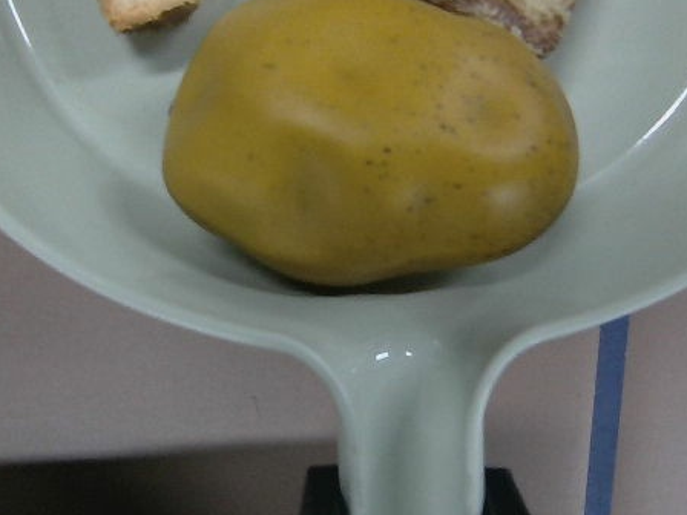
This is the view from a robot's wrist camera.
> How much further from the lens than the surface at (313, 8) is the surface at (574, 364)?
The depth gap between the surface at (313, 8) and the farther surface at (574, 364) is 0.109m.
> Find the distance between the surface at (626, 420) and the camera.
From where the picture was taken, the surface at (626, 420) is about 0.253m away.
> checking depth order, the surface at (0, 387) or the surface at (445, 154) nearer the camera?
Checking the surface at (0, 387) against the surface at (445, 154), the one with less depth is the surface at (445, 154).
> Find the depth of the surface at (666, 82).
Relative to the camera, the surface at (666, 82) sits at a depth of 0.184m.
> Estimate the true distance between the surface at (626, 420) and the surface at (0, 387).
distance from the surface at (626, 420) to the surface at (0, 387) is roughly 0.214m
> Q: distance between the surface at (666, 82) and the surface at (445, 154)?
Taking depth into account, the surface at (666, 82) and the surface at (445, 154) are 0.087m apart.
